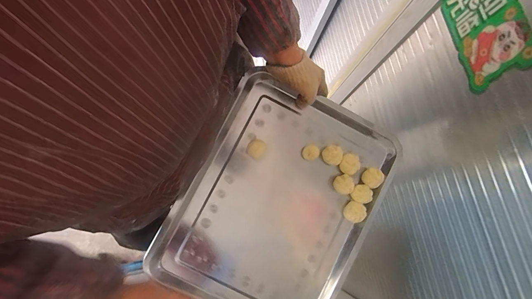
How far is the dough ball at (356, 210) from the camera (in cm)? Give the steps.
Edges: (342, 212), (366, 212)
True span ≈ 4.6 cm
Apparent span = 366 - 342 = 24 px
Focal length ≈ 270 px
Depth = focal length · true span / apparent span = 270 · 4.6 / 24 = 51.8 cm
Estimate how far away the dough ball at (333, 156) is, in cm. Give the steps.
Edges: (321, 154), (343, 154)
True span ≈ 4.2 cm
Apparent span = 343 - 321 = 22 px
Depth = focal length · true span / apparent span = 270 · 4.2 / 22 = 51.5 cm
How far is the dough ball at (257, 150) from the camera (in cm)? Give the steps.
Edges: (262, 140), (250, 156)
True span ≈ 3.8 cm
Apparent span = √((262 - 250)² + (156 - 140)²) = 20 px
Depth = focal length · true span / apparent span = 270 · 3.8 / 20 = 51.3 cm
